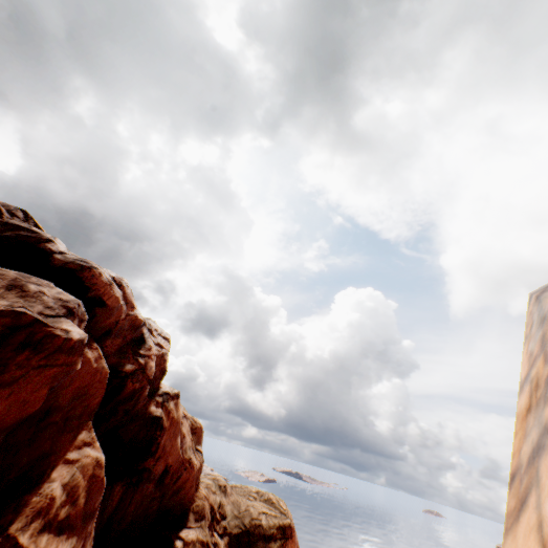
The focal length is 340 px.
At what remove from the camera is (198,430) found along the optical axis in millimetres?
23267

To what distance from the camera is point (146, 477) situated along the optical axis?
48.7 ft

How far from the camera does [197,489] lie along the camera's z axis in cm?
1956

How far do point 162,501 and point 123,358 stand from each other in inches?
319

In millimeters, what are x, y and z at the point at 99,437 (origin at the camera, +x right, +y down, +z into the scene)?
(-7268, 6786, 13639)

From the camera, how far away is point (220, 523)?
19825 millimetres

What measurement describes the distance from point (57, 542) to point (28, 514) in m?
1.04

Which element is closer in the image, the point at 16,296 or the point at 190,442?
the point at 16,296

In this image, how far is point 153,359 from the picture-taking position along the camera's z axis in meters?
16.1

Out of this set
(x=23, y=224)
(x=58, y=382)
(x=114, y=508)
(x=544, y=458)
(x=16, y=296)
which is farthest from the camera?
(x=114, y=508)

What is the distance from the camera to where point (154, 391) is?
16.7 metres

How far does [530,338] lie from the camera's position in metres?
5.12

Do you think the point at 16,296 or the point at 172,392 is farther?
the point at 172,392

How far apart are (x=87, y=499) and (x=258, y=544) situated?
14.2m

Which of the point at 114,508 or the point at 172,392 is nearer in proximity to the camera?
the point at 114,508

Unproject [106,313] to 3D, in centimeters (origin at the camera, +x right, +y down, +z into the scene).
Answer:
(-627, 150, 1231)

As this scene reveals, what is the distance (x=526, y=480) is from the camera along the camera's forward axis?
3444 millimetres

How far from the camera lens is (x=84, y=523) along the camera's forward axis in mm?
9294

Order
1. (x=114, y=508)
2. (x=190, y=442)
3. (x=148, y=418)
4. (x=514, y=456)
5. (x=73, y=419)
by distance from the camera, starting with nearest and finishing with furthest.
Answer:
(x=514, y=456) → (x=73, y=419) → (x=114, y=508) → (x=148, y=418) → (x=190, y=442)

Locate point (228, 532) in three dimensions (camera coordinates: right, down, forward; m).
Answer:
(-2.68, 15.18, 19.46)

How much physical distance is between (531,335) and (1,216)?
1466cm

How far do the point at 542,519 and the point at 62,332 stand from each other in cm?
884

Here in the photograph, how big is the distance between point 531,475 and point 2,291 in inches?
388
